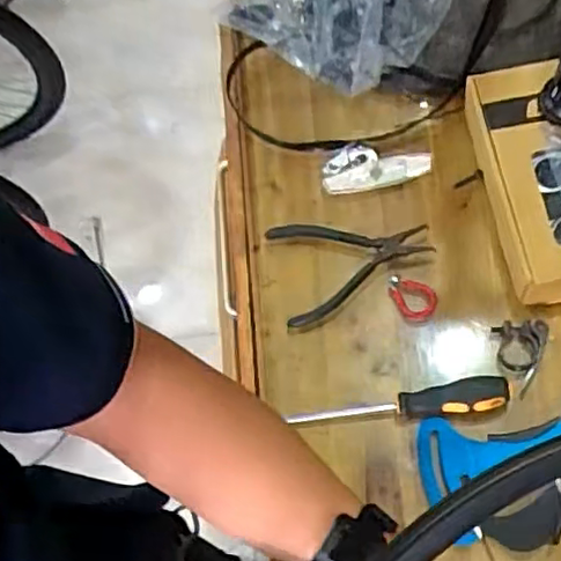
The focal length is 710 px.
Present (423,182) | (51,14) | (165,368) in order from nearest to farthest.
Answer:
(165,368), (423,182), (51,14)

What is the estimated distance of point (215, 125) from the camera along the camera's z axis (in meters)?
1.679

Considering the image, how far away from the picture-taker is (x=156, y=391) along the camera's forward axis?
0.433 m

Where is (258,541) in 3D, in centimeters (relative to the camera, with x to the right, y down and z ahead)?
(-1.4, 16.5, 43.3)

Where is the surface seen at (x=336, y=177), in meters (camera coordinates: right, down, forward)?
(0.060, -0.101, 0.740)

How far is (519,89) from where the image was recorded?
68.8 cm

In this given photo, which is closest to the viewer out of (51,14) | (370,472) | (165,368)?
(165,368)

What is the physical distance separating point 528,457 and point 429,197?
1.372 feet

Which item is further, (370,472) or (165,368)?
(370,472)

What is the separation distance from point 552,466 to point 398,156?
452 mm

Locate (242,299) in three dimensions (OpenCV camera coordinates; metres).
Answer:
(-0.036, 0.023, 0.762)

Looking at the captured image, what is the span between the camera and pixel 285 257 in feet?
2.393

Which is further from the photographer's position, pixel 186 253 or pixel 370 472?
pixel 186 253

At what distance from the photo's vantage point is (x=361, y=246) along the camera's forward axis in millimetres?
709

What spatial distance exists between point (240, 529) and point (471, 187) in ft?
1.440

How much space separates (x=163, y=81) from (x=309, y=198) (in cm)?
119.6

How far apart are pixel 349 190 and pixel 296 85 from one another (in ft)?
0.442

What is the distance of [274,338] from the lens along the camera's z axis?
27.80 inches

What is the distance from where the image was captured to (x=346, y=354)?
685 mm

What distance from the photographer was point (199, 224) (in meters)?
1.577

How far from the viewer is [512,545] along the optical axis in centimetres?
57.7

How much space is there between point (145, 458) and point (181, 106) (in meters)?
1.437
